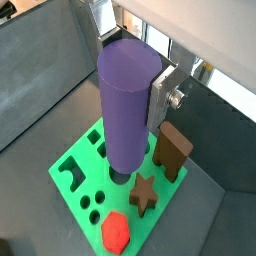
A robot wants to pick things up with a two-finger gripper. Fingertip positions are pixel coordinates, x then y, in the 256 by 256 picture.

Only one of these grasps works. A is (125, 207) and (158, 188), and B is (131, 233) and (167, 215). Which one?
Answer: A

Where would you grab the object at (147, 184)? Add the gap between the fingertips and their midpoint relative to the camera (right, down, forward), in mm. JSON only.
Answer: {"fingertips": [[126, 188], [160, 207]], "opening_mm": 73, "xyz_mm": [36, 107, 315]}

